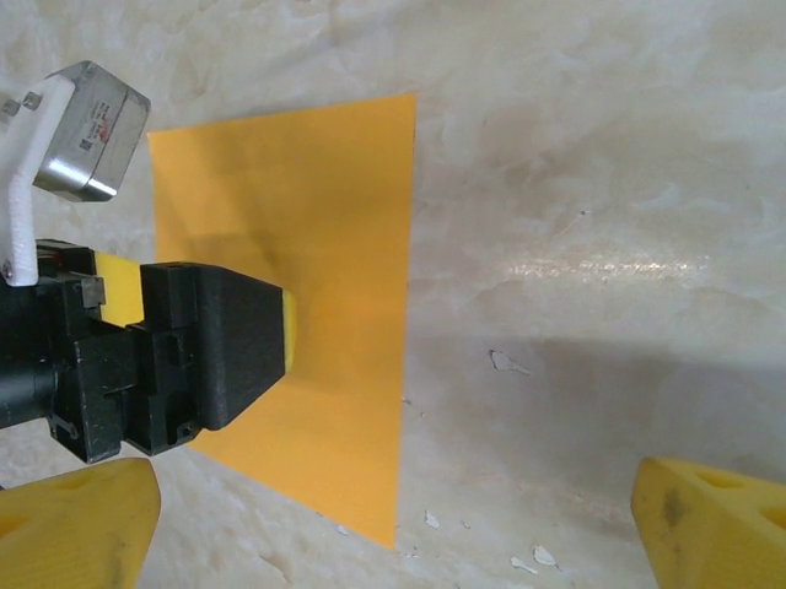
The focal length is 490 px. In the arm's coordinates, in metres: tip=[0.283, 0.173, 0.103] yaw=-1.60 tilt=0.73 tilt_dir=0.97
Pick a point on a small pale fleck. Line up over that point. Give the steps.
Small pale fleck: at (517, 563)
Going straight down, the gripper lands at: (555, 384)
Error right in the picture ≈ -0.013 m
Error up in the picture ≈ -0.071 m
Picture right, in the arm's axes = (cos(yaw), sin(yaw)) = (cos(-1.60), sin(-1.60)) = (-0.029, -1.000)
Picture up, in the arm's axes = (-sin(yaw), cos(yaw)) = (1.000, -0.029)
Move = error right × picture right + error up × picture up = -0.013 × (-0.029, -1.000) + (-0.071) × (1.000, -0.029) = (-0.071, 0.015) m
New position = tip + move = (0.283, 0.173) + (-0.071, 0.015) = (0.212, 0.188) m
Length of the move = √((-0.071)² + 0.015²) = 0.073 m
Lined up before moving (within 0.02 m)? 0.073 ≥ 0.02, so no
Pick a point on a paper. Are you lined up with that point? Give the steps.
Paper: at (292, 199)
Going straight down, the gripper lands at: (555, 384)
Error right in the picture ≈ -0.127 m
Error up in the picture ≈ 0.073 m
Picture right, in the arm's axes = (cos(yaw), sin(yaw)) = (cos(-1.60), sin(-1.60)) = (-0.029, -1.000)
Picture up, in the arm's axes = (-sin(yaw), cos(yaw)) = (1.000, -0.029)
Move = error right × picture right + error up × picture up = -0.127 × (-0.029, -1.000) + 0.073 × (1.000, -0.029) = (0.077, 0.125) m
New position = tip + move = (0.283, 0.173) + (0.077, 0.125) = (0.360, 0.298) m
Length of the move = √(0.077² + 0.125²) = 0.147 m
Lined up (within 0.02 m)? 0.147 ≥ 0.02, so no
